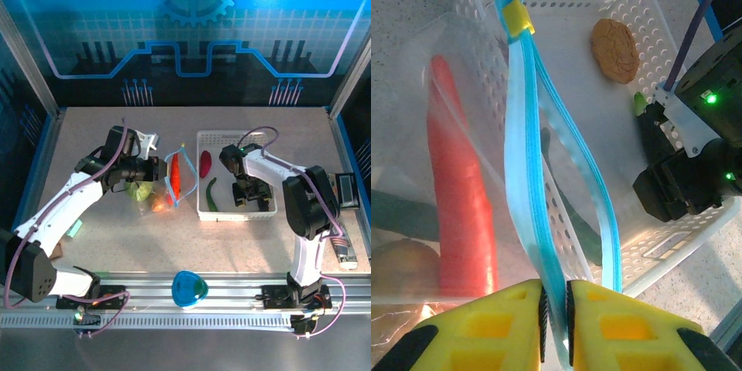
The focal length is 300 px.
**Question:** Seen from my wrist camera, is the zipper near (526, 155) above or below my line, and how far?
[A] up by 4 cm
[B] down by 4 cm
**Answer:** A

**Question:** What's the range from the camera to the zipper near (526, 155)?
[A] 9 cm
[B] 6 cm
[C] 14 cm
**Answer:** A

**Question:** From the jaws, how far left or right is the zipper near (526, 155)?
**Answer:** left by 1 cm

